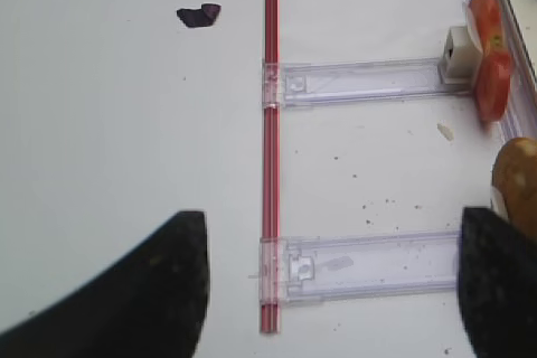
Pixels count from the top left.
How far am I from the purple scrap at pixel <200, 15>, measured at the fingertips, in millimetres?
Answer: 325 mm
